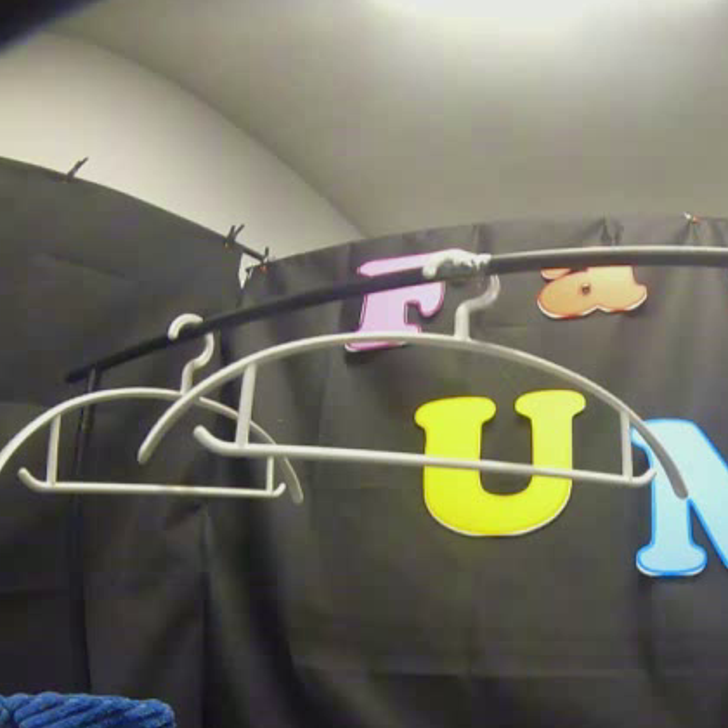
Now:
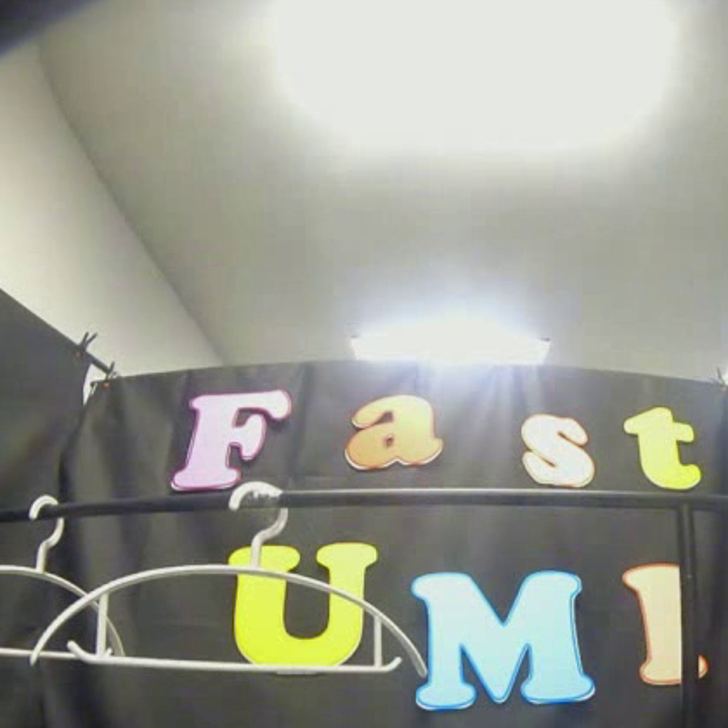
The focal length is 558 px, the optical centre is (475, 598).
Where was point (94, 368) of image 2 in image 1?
[246, 256]
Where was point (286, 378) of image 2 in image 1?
[460, 239]
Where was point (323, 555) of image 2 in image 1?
[522, 405]
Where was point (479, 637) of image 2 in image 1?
[709, 492]
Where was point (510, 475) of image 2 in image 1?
[727, 322]
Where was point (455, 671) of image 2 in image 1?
[682, 531]
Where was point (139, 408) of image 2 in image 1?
[302, 282]
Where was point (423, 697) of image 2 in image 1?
[645, 560]
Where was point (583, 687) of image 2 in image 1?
out of view
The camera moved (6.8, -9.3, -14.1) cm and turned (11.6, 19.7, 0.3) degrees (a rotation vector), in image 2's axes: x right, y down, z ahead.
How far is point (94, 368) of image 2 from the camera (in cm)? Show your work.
Match in image 1: (246, 256)
Lens distortion: too large to triangulate
Depth ≈ 122.7 cm
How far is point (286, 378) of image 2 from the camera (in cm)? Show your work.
Match in image 1: (460, 239)
Lens distortion: too large to triangulate
Depth ≈ 127.1 cm
